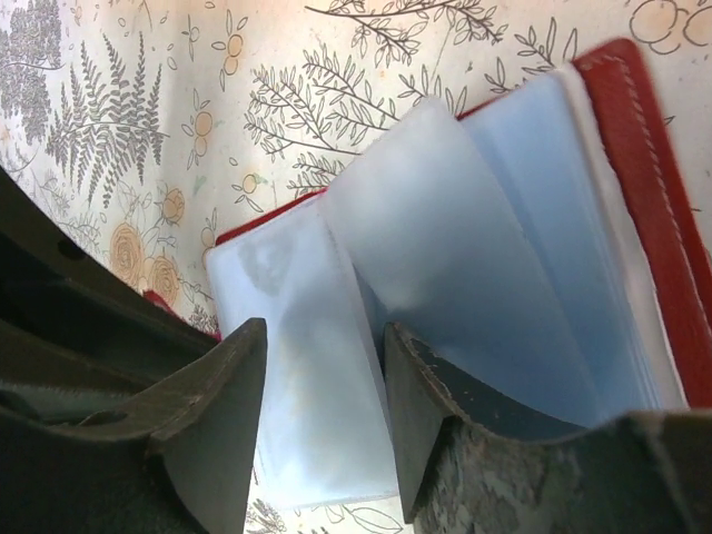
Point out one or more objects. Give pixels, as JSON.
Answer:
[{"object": "clear sleeve", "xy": [428, 245]}]

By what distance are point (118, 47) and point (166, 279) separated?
0.135 m

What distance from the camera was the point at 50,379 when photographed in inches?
5.22

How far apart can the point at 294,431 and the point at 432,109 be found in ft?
0.384

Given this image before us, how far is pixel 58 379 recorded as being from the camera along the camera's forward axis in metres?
0.134

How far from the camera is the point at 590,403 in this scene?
0.122m

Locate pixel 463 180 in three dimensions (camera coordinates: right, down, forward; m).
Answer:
(0.029, -0.023, 0.134)

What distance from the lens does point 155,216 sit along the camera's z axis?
0.793 feet

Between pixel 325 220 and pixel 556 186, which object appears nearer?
pixel 556 186

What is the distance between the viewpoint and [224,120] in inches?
8.05

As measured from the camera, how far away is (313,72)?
17.3 centimetres

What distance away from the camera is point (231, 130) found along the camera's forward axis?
0.201m

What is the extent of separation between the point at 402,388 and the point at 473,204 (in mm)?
58

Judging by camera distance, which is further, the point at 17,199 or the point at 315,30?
the point at 315,30

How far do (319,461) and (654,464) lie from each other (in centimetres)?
14.7

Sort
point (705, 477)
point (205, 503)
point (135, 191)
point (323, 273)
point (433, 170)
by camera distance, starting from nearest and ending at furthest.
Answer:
point (705, 477), point (205, 503), point (433, 170), point (323, 273), point (135, 191)

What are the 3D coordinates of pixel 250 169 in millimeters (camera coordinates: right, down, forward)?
(-43, -40, 195)

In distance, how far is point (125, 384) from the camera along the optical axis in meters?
0.146
